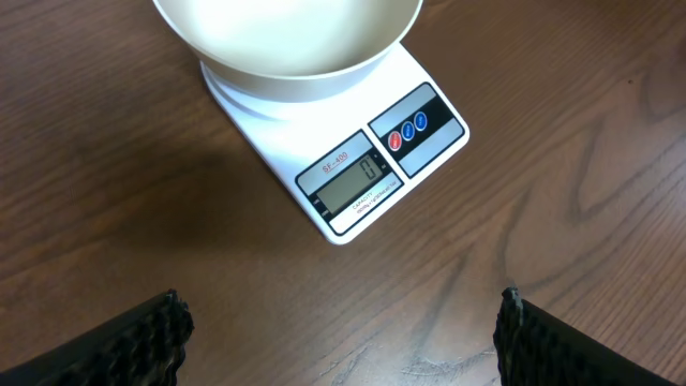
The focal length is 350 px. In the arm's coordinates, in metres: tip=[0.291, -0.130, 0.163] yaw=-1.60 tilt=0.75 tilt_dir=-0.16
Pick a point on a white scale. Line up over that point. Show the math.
White scale: pixel (351, 146)
Spot straight below the gripper: (316, 301)
Error right in the picture ≈ 0.023 m
Error up in the picture ≈ 0.118 m
Picture right, in the arm's axes = (cos(yaw), sin(yaw)) = (cos(-1.60), sin(-1.60)) = (-0.029, -1.000)
Picture up, in the arm's axes = (-sin(yaw), cos(yaw)) = (1.000, -0.029)
Move = error right × picture right + error up × picture up = 0.023 × (-0.029, -1.000) + 0.118 × (1.000, -0.029) = (0.117, -0.026) m
Goal = tip + move = (0.291, -0.130) + (0.117, -0.026) = (0.408, -0.156) m
Length of the move = √(0.117² + (-0.026)²) = 0.120 m
Lined up before the move (within 0.02 m)? 0.120 ≥ 0.02, so no
